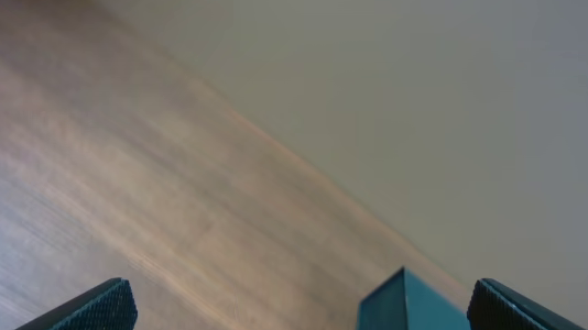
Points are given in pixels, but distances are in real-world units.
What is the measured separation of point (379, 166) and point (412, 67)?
0.174 metres

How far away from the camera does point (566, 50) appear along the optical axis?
1.628 feet

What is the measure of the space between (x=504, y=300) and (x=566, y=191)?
633 mm

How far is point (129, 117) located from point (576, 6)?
61.1 cm

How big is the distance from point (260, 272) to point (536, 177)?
1.587 ft

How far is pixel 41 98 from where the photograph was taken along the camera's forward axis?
1.248 feet

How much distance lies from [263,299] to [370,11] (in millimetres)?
434

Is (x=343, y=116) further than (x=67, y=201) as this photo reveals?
Yes

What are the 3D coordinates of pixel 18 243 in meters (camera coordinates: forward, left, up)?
(0.261, 0.200, -0.057)

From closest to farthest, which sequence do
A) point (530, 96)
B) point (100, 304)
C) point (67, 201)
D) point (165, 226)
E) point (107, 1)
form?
point (100, 304) < point (67, 201) < point (165, 226) < point (530, 96) < point (107, 1)

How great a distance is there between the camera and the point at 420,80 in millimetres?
558

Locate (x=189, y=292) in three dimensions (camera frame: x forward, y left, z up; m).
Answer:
(0.315, 0.091, -0.112)

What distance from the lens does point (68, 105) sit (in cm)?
39.7

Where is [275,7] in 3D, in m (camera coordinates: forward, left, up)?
(0.566, 0.028, 0.249)

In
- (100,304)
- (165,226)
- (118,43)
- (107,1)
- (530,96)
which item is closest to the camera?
(100,304)

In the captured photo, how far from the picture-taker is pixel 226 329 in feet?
1.011

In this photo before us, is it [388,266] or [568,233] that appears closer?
[388,266]

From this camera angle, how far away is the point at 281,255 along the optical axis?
16.67 inches

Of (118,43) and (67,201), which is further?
(118,43)

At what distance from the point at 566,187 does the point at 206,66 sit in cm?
63.7

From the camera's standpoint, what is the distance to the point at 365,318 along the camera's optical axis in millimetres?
411

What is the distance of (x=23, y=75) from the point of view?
1.279 feet

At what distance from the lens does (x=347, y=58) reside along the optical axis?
57.1cm
